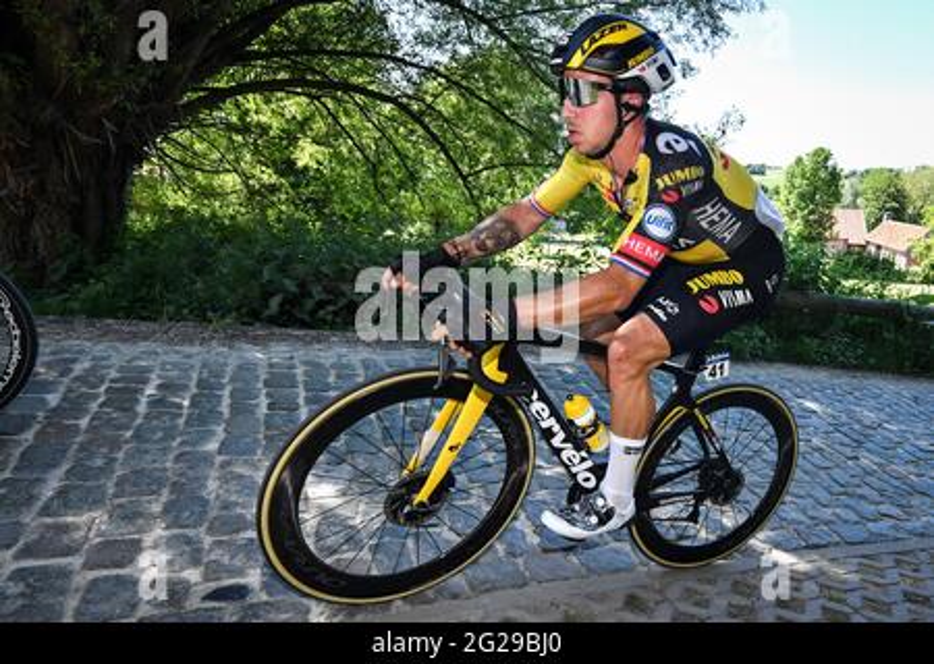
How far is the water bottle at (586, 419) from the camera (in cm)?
332.0
